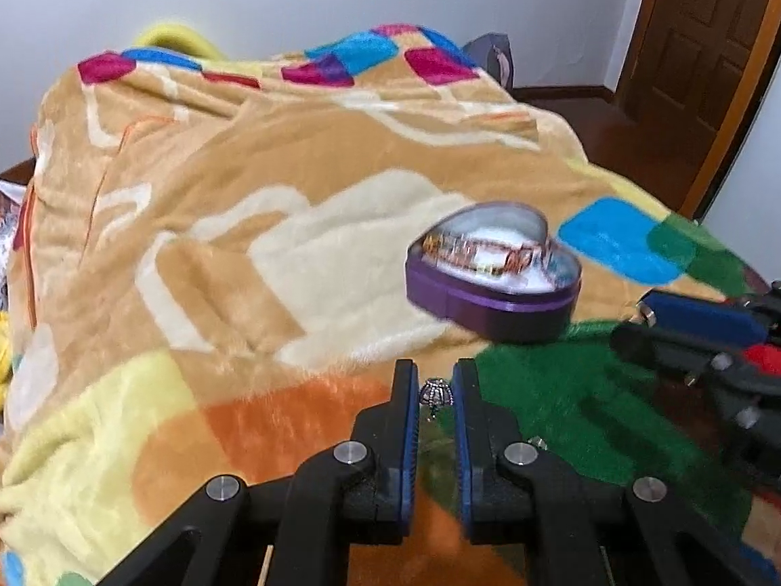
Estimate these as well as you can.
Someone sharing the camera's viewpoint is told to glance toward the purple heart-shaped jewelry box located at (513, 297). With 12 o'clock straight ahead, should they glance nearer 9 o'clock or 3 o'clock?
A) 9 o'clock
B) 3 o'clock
B

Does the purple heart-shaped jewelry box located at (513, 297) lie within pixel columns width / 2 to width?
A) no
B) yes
B

